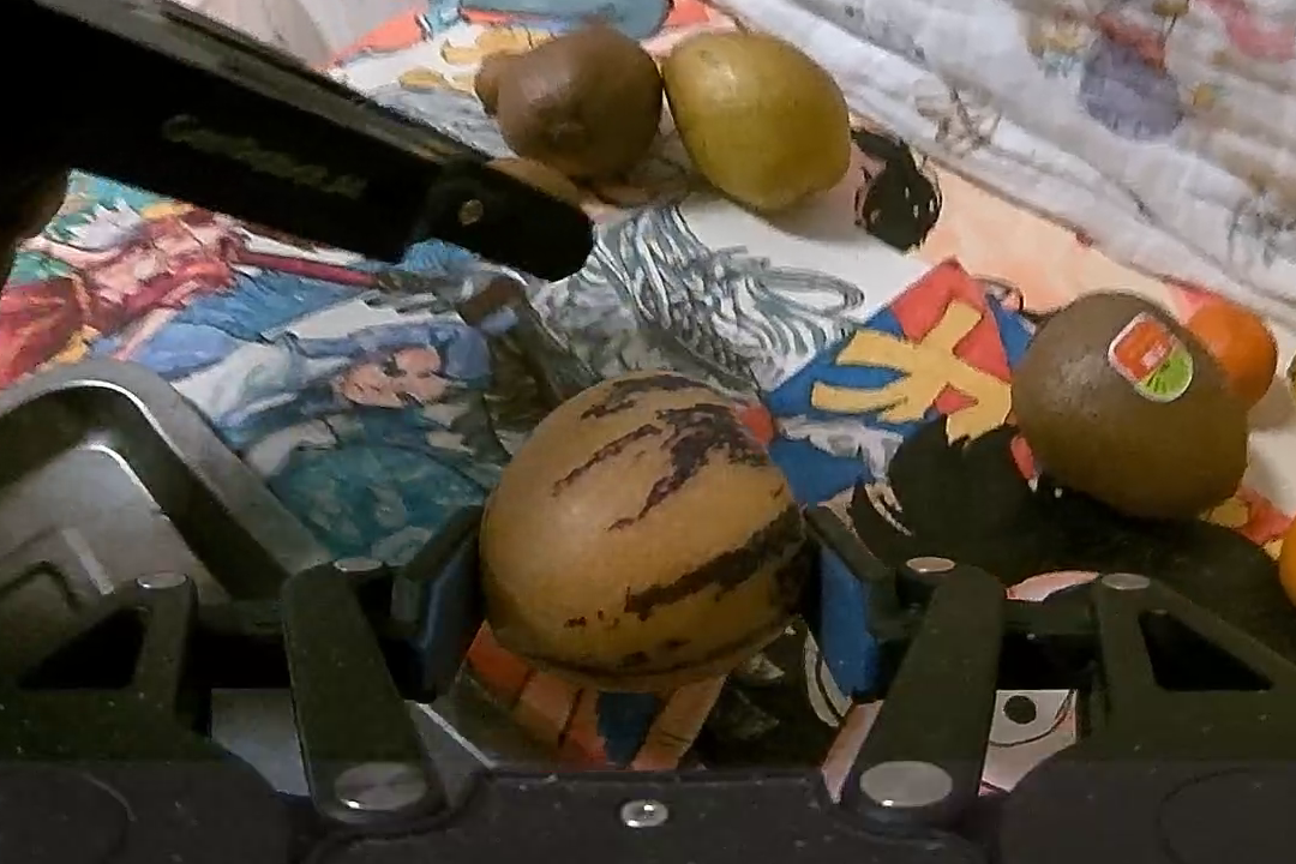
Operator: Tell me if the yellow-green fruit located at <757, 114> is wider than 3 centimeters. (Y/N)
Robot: Y.
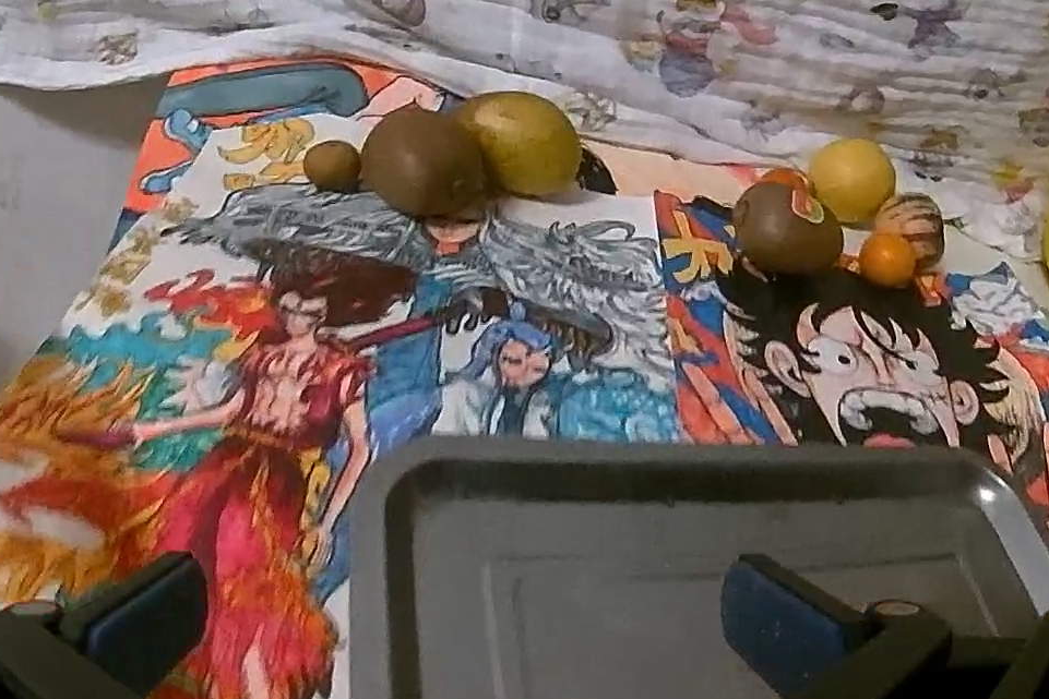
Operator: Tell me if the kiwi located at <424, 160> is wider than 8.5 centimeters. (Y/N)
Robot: N.
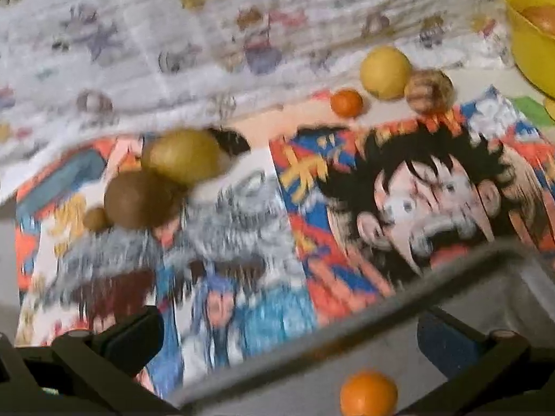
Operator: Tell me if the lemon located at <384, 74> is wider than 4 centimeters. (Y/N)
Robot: Y.
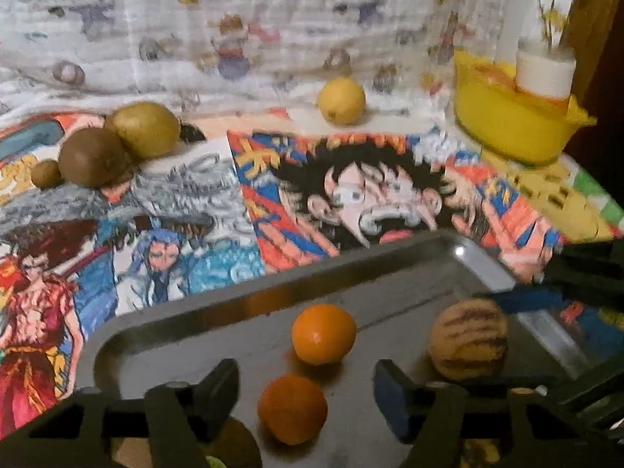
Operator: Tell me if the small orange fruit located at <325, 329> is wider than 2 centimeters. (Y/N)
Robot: Y.
